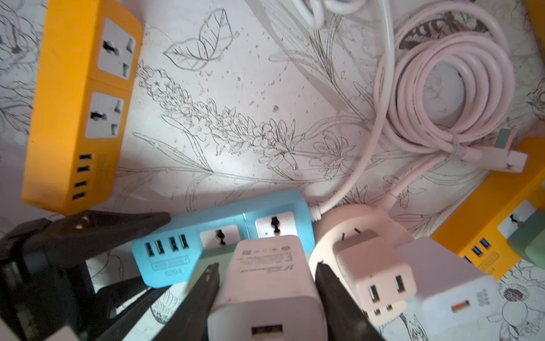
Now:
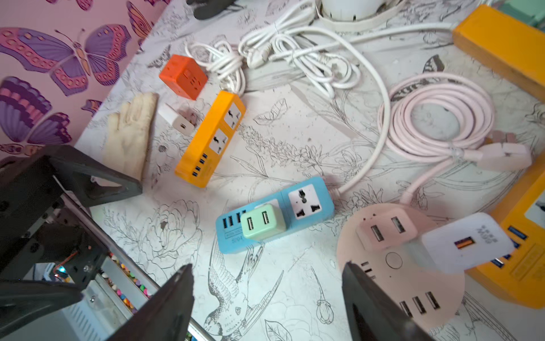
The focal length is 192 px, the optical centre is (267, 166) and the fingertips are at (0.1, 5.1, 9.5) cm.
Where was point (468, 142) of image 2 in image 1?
[473, 138]
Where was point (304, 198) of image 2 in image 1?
[278, 228]
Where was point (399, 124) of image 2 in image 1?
[407, 100]
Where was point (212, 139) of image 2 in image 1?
[89, 119]
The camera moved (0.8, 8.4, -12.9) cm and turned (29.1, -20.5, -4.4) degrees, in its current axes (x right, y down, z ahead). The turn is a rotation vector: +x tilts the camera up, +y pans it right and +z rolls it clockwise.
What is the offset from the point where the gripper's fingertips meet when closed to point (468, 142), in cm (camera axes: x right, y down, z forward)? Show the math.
In image 1: (473, 138)
Lens distortion: small
With the camera's turn undone = (473, 138) rotated by (-29.1, 20.5, 4.4) degrees = (781, 298)
Disparity in x = 781 - 468 = 313 px
Pixels from centre = 781 - 267 = 514 px
Depth = (focal length * move right - pixels from centre * move ahead) / disparity = (192 * 0.8 - 514 * (-12.9)) / 313 = (153.6 - (-6630.6)) / 313 = 6784.2 / 313 = 21.7 cm
Right of the camera: about 22.8 cm
Down from the camera: about -2.5 cm
From the fingertips = (right, down, depth) - fingertips = (22.8, -2.5, 21.7) - (0.1, 5.1, 9.5) = (22.7, -7.6, 12.2) cm
Is that point where the fingertips would close? no
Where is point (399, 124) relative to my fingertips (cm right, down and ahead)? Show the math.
In image 1: (407, 100)
Lens distortion: small
With the camera's turn undone = (407, 100) rotated by (-29.1, 20.5, 4.4) degrees = (550, 214)
Disparity in x = 550 - 399 = 151 px
Pixels from centre = 550 - 267 = 283 px
Depth = (focal length * move right - pixels from centre * move ahead) / disparity = (192 * 0.8 - 283 * (-12.9)) / 151 = (153.6 - (-3650.7)) / 151 = 3804.3 / 151 = 25.2 cm
Right of the camera: about 17.5 cm
Down from the camera: about -5.1 cm
From the fingertips = (right, down, depth) - fingertips = (17.5, -5.1, 25.2) - (0.1, 5.1, 9.5) = (17.4, -10.2, 15.7) cm
Is that point where the fingertips would close? no
